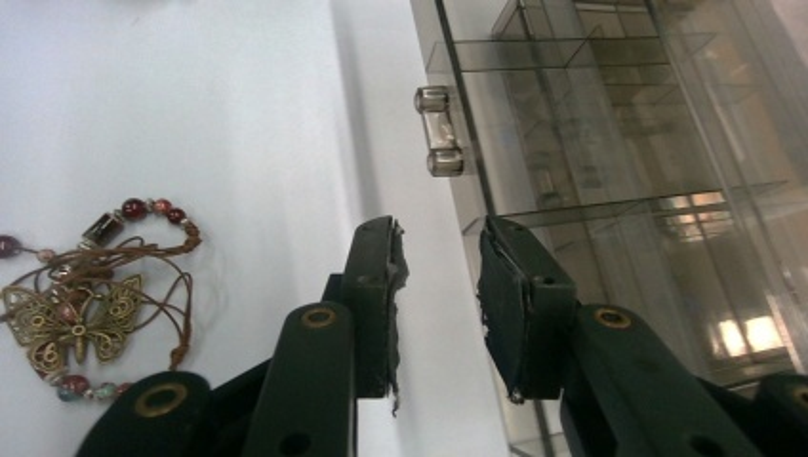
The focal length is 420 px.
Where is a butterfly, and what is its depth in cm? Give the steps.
Location: (54, 324)
Edge pixels: (72, 290), (78, 362)
Span in the image = sqrt((78 - 72)^2 + (362 - 290)^2) = 72 px
Physical span ≈ 3.0 cm
Distance from the camera = focal length * physical span / span in the image = 420 * 3.0 / 72 = 17.5 cm
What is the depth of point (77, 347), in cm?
16.8
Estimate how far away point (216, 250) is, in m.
0.199
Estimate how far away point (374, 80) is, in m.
0.248
